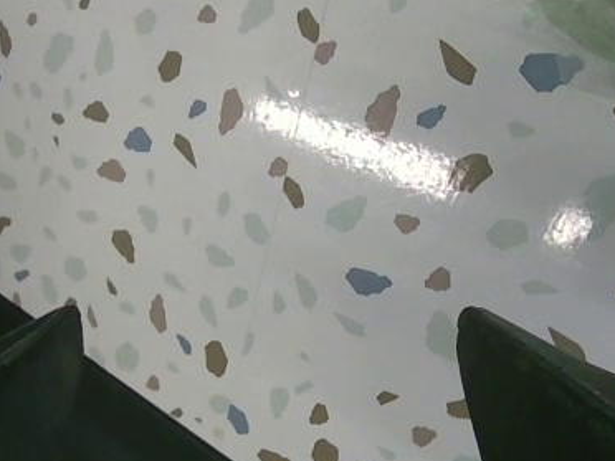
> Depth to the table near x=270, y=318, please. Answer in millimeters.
Approximately 293 millimeters.
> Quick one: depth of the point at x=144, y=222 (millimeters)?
Approximately 324 millimeters.
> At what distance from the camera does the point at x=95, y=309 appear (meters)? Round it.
Approximately 0.36 meters.
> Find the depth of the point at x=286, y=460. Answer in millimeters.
Approximately 304 millimeters.
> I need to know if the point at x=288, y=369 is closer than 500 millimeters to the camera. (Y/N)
Y.
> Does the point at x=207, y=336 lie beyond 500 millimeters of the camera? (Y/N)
N.
